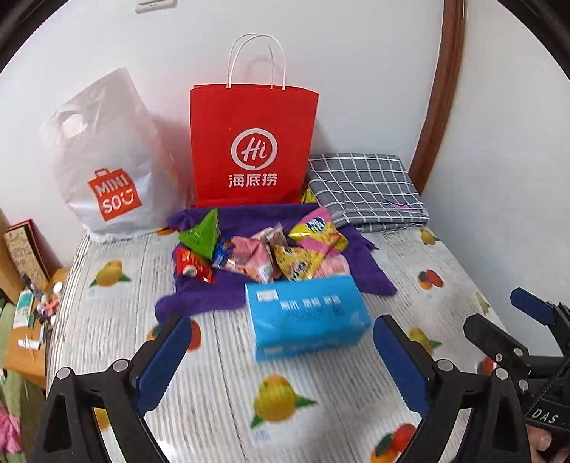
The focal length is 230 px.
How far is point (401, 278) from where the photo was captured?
0.416 meters

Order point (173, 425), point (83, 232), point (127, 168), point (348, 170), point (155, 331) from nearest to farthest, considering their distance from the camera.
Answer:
point (173, 425) < point (155, 331) < point (127, 168) < point (83, 232) < point (348, 170)

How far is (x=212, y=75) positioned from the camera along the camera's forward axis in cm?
39.6

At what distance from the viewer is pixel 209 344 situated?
275 mm

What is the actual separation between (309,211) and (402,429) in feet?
1.466

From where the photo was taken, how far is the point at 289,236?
1.388 ft

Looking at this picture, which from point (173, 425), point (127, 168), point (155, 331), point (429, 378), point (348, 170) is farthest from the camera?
point (348, 170)

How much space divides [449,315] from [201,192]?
0.549 metres

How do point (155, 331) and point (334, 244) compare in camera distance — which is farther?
point (334, 244)

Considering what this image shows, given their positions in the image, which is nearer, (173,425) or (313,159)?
(173,425)

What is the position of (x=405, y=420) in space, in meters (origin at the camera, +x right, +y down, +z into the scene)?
(0.166, 0.250, 0.202)

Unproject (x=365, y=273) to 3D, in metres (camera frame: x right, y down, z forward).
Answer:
(0.135, 0.069, 0.366)

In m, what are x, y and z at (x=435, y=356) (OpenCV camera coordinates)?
(0.251, 0.198, 0.281)

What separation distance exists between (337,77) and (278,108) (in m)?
0.242

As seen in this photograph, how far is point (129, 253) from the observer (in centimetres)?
37.4

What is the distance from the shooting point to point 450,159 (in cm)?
58.9

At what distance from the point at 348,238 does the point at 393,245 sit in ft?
0.436

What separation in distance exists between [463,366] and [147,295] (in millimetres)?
551

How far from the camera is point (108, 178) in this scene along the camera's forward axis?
30.8 centimetres

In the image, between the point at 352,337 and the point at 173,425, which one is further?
the point at 352,337

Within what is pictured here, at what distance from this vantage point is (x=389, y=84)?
51.1cm

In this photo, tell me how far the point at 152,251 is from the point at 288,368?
0.317 meters

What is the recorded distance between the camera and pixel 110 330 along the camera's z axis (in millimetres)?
251
